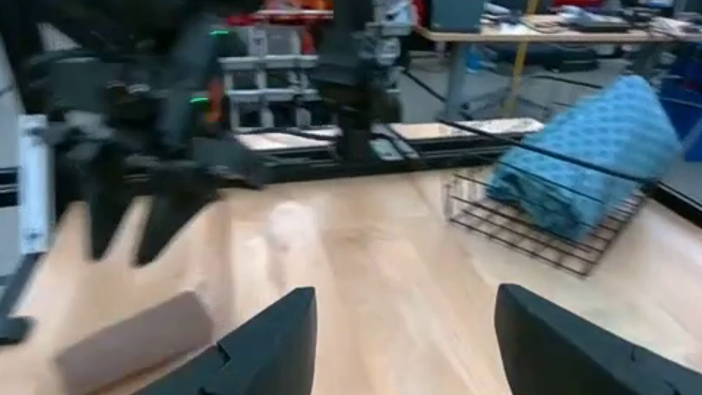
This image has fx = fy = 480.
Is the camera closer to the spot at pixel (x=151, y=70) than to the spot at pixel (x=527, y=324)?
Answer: no
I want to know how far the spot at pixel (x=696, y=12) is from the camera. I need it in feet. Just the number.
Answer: 16.5
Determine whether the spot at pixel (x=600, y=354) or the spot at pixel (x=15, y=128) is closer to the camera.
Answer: spot at pixel (x=600, y=354)
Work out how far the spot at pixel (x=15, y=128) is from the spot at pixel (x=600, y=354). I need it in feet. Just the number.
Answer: 12.2
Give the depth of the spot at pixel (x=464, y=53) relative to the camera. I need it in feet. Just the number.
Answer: 8.7
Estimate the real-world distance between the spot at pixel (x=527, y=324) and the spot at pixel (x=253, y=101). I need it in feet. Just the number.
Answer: 7.8
